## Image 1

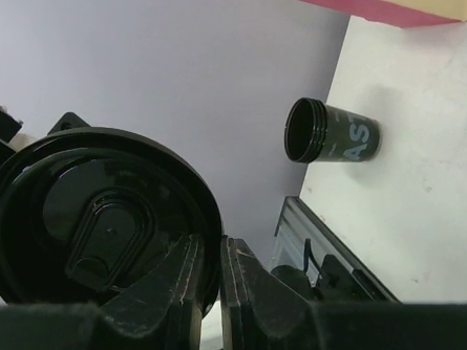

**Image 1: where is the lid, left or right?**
Left.

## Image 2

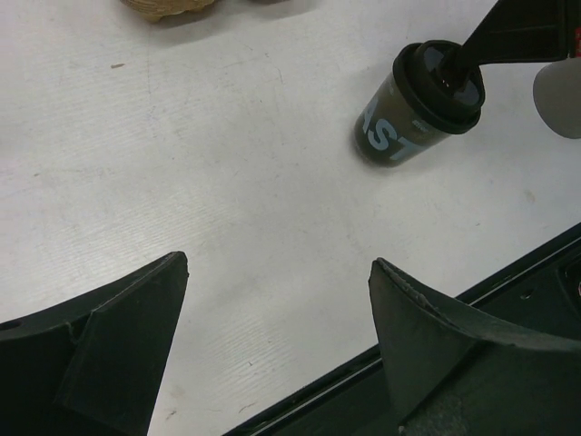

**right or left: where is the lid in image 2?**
Right.

